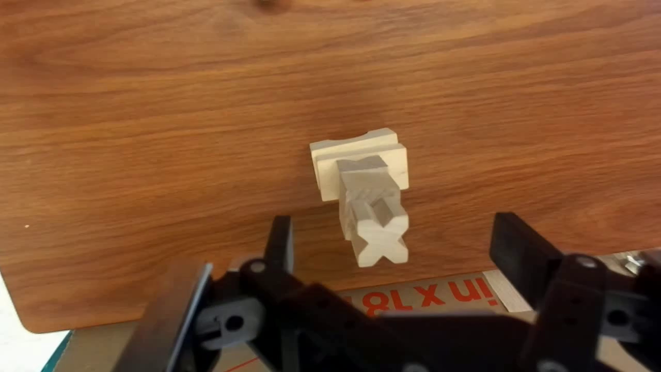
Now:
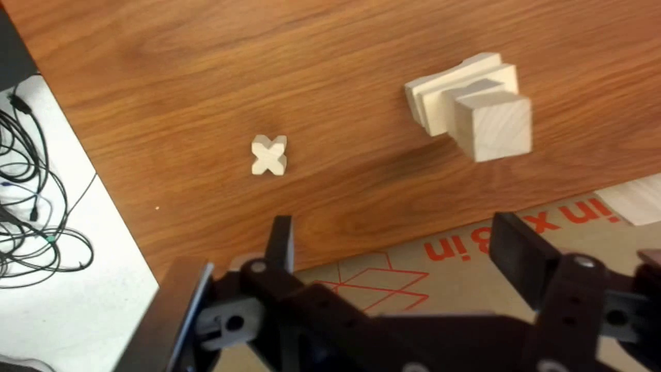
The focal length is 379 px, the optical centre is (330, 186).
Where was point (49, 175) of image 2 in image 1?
out of view
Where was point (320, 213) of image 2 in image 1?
[210, 256]
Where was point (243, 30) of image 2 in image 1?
[151, 61]
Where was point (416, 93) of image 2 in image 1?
[314, 156]
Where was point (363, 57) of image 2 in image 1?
[273, 110]
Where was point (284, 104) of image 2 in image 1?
[185, 141]
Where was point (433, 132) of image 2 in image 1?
[324, 197]
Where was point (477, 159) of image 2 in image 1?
[347, 238]
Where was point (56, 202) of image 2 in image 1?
out of view
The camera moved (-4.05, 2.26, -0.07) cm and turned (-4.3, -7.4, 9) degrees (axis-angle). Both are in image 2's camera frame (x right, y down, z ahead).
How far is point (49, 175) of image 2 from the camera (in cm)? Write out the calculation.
Match in image 1: out of view, so can't triangulate
Depth: about 109.1 cm
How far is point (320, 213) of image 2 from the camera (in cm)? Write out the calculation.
Match in image 1: (210, 256)
Lens distortion: small
With the camera's turn undone = (210, 256) rotated by (4.3, 7.4, -9) degrees = (273, 239)
Parallax in x = 273 - 320 = -47 px
Pixels from centre = 273 - 330 = -57 px
Depth = (focal length * move right - pixels from centre * move ahead) / parallax = (379 * (-4.05) - (-57) * (-0.07)) / (-47) = (-1534.95 - 3.99) / (-47) = -1538.94 / (-47) = 32.7 cm
